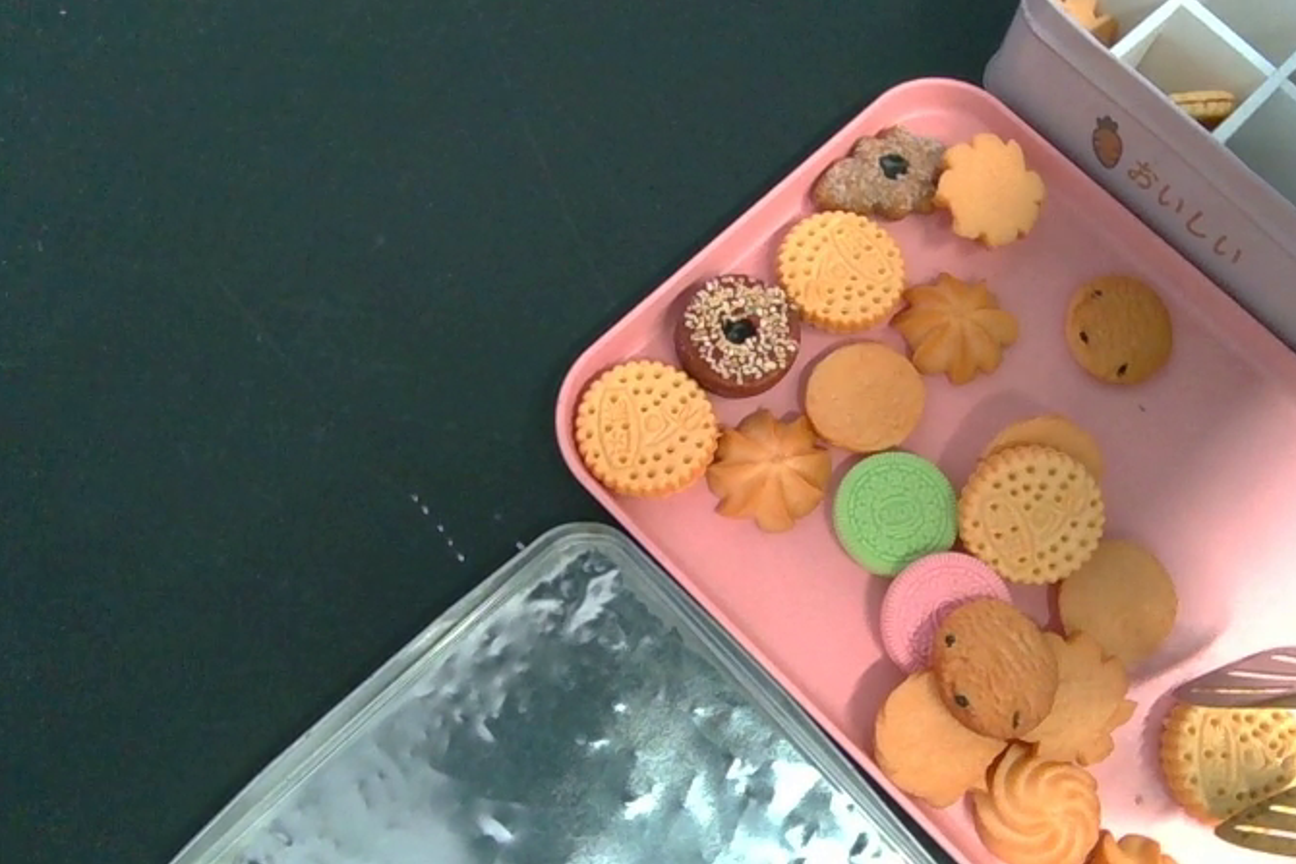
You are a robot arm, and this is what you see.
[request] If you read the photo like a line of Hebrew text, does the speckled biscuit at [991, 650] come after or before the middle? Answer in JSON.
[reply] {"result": "before"}
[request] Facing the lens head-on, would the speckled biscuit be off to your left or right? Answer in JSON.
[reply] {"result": "left"}
